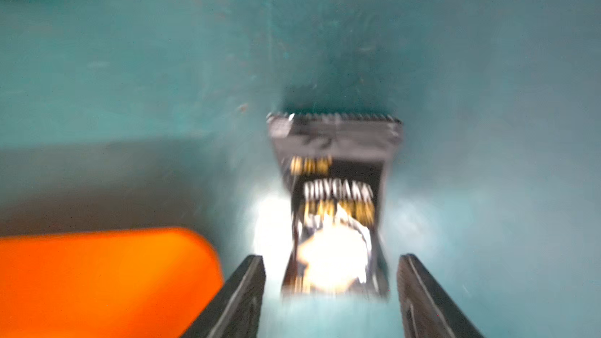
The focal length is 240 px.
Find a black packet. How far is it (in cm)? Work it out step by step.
Location: (335, 151)
Edge pixels: (329, 293), (335, 114)
Span in the image = sqrt((335 - 329)**2 + (293 - 114)**2) = 179 px
Physical span ~ 7.7 cm
Depth = focal length * physical span / span in the image = 240 * 7.7 / 179 = 10.3 cm
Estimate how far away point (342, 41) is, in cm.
10.1
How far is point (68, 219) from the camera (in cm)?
12.6
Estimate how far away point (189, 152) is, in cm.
11.5
